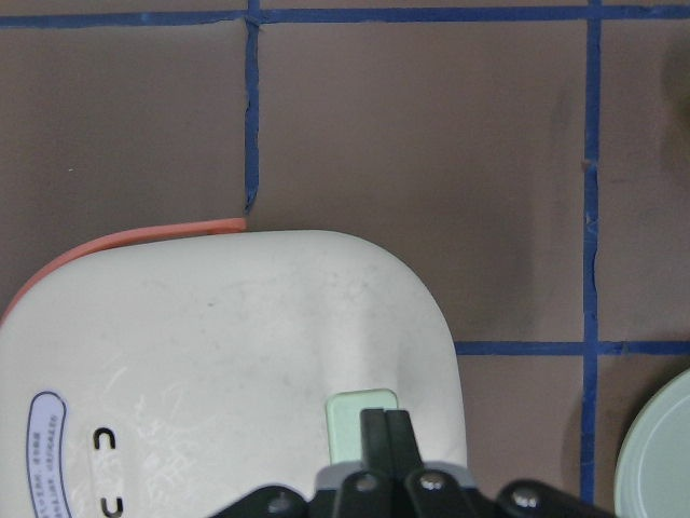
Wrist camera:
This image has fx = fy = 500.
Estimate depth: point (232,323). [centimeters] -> I'd estimate 18 centimeters.
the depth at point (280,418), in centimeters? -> That's 18 centimeters.
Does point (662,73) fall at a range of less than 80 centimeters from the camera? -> yes
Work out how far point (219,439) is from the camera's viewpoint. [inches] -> Approximately 7 inches.
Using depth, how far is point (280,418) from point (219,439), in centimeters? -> 2 centimeters
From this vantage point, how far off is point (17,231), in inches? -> It's roughly 15 inches from the lens.
